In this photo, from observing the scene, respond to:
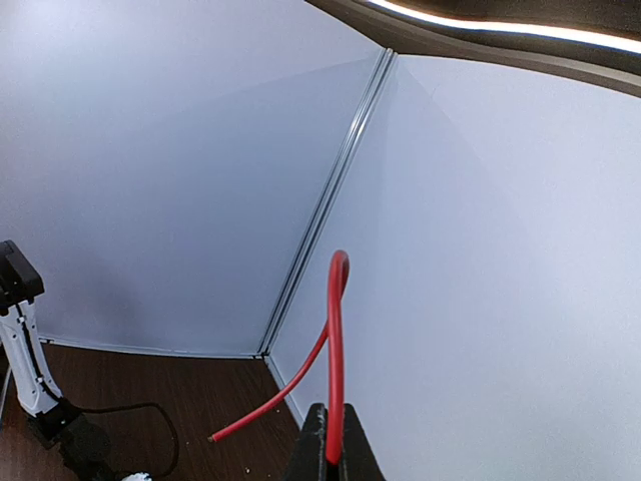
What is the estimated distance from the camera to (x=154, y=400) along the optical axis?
0.66 meters

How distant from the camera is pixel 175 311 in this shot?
842 mm

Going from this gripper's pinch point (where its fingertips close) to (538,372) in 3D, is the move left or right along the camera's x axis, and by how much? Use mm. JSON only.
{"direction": "right", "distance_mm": 304}

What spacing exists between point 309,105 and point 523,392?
2.379ft

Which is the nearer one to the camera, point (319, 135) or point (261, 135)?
point (261, 135)

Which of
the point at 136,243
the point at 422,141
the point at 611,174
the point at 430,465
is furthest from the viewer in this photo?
the point at 136,243

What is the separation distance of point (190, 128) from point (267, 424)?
71.3 cm

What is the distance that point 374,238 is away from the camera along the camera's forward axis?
73.8 centimetres

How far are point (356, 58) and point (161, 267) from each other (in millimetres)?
702

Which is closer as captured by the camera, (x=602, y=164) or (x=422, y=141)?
(x=602, y=164)

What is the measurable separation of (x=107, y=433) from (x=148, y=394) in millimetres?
156

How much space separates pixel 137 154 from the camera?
0.63 meters

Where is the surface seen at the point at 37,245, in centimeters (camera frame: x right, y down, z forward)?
(-67.4, 1.5, 59.7)

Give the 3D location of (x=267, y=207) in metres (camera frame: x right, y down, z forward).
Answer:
(-0.143, -0.076, 0.838)

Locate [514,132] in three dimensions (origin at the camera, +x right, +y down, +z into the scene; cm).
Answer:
(31.8, -17.8, 49.3)

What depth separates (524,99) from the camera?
1.575 ft

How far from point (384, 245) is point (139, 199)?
547mm

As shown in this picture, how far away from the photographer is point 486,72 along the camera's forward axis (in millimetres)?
550

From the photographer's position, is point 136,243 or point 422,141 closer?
point 422,141

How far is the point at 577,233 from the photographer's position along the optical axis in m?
0.39

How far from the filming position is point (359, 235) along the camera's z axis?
779 millimetres

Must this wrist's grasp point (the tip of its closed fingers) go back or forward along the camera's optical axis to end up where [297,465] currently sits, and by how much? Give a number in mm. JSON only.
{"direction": "back", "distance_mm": 31}

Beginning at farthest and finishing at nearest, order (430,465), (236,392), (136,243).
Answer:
(236,392), (136,243), (430,465)

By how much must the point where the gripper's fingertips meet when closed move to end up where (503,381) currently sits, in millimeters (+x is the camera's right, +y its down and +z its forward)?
(269, 162, 345)

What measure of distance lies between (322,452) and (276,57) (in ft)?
2.49

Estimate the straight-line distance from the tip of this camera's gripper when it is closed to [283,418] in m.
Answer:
0.81

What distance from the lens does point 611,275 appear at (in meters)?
0.34
